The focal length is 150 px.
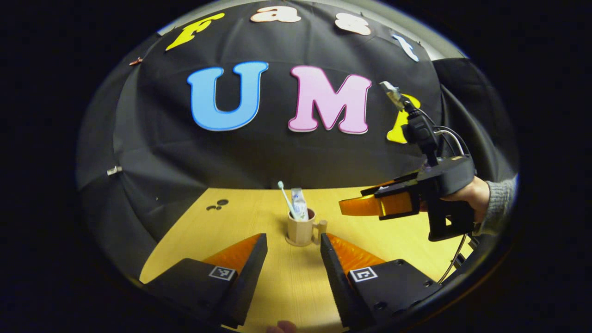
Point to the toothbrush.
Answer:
(289, 204)

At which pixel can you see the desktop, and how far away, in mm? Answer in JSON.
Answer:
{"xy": [258, 217], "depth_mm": 504}

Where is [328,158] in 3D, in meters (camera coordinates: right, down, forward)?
(0.144, -0.054, 0.629)

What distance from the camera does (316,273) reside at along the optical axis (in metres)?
0.276

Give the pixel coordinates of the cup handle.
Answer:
(321, 228)

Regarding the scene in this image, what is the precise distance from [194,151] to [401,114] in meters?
0.990

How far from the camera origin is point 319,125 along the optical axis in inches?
21.51

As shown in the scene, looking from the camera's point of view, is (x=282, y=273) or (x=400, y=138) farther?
(x=400, y=138)

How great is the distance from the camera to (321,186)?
2.324 ft

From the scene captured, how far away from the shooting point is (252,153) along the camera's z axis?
586 millimetres

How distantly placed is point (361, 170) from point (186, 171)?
85.3 cm

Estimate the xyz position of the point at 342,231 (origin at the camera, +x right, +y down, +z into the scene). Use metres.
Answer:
(0.157, 0.235, 0.436)

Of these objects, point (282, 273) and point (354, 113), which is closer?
point (282, 273)

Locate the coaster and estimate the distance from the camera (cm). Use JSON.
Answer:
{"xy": [296, 242], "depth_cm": 38.0}

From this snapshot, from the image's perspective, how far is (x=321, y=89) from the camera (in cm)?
47.6

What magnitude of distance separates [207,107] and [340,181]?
0.700 metres

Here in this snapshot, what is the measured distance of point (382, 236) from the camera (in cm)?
38.3

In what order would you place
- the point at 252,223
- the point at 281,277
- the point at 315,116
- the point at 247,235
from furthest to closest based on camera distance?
the point at 315,116 > the point at 252,223 > the point at 247,235 > the point at 281,277

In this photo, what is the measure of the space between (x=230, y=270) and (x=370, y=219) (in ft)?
1.793

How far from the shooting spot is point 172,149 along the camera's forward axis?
0.488m

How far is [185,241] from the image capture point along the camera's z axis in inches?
12.41
